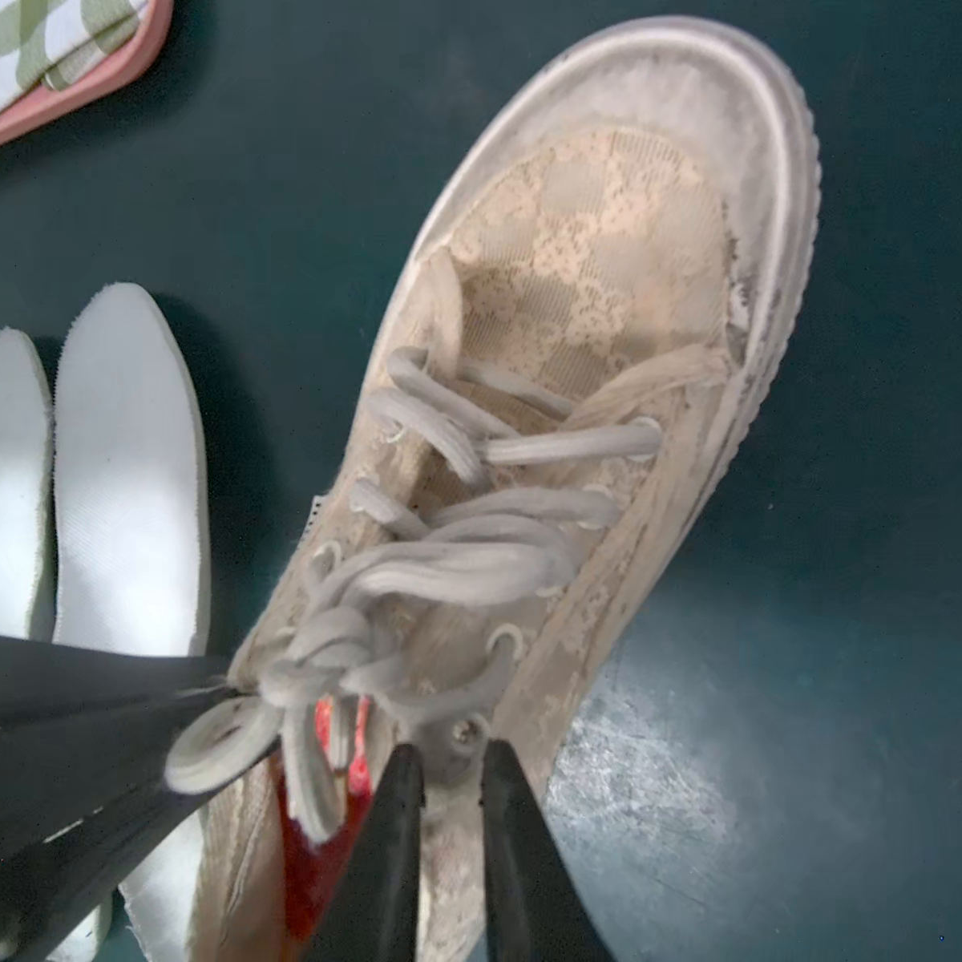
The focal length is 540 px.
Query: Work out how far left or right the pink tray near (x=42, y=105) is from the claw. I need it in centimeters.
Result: 17.5 centimeters left
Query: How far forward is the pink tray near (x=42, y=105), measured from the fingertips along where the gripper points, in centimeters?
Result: approximately 21.6 centimeters
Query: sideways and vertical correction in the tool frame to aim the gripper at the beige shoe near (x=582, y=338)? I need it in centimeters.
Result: 3.6 centimeters right, 5.6 centimeters up
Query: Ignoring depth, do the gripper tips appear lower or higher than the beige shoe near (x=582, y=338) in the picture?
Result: lower
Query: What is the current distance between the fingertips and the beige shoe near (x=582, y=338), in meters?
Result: approximately 0.098 meters
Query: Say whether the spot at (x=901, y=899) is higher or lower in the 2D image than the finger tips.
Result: lower
